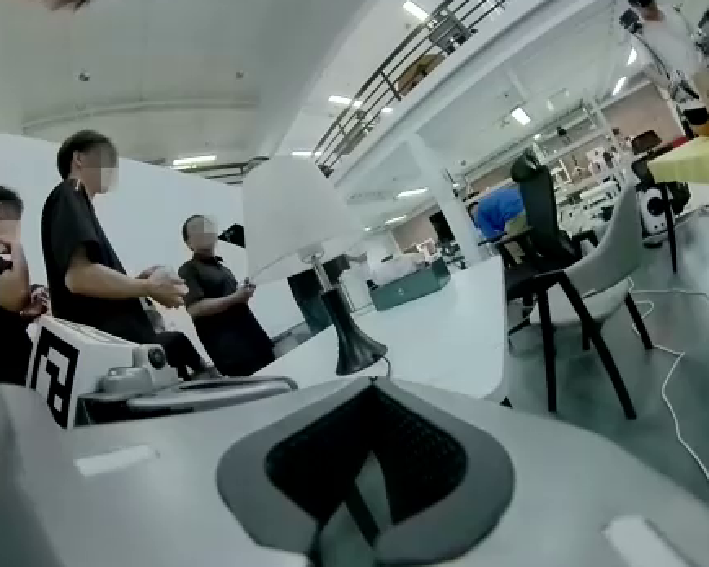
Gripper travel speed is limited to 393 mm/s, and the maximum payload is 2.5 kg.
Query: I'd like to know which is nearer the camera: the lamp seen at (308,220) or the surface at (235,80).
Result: The lamp seen at (308,220).
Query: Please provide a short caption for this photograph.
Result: Wrist-camera view of a workshop with people nearby
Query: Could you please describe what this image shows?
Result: The image shows a tilted view of a large indoor workspace with a lamp on a white table, chairs to the right, several people in dark clothing to the left, and an upper level with railings above.
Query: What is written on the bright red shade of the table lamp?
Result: The lampshade is white, with no visible writing.
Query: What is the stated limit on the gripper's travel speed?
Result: 393 mm/s
